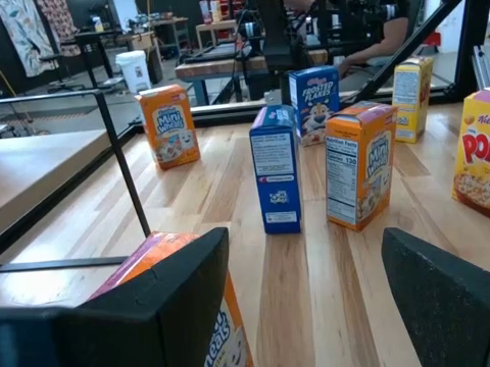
> To pick up the blue cereal box at column 274, row 147, how wide is it across?
A: 1.2 inches
B: 1.7 inches
C: 0.8 inches
B: 1.7 inches
